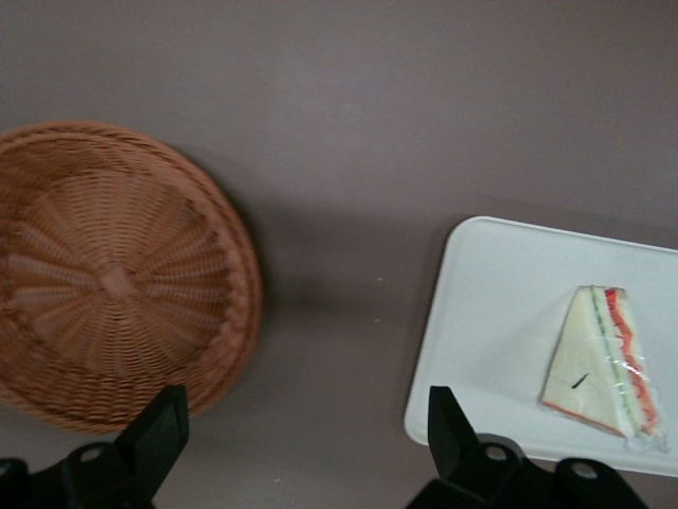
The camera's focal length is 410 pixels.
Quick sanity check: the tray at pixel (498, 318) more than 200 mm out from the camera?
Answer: Yep
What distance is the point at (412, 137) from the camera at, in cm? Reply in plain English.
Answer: Looking through the camera, the point at (412, 137) is about 39.1 cm away.
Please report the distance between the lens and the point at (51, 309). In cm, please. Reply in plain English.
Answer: The depth of the point at (51, 309) is 40.9 cm.
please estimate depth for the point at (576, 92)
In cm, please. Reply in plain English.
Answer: The camera sees the point at (576, 92) at a depth of 38.5 cm.
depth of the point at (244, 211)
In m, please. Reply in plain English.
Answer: Measured from the camera, the point at (244, 211) is 0.403 m away.
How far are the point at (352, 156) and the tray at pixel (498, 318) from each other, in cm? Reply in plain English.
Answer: Straight-line distance, the point at (352, 156) to the tray at pixel (498, 318): 23.0 cm.
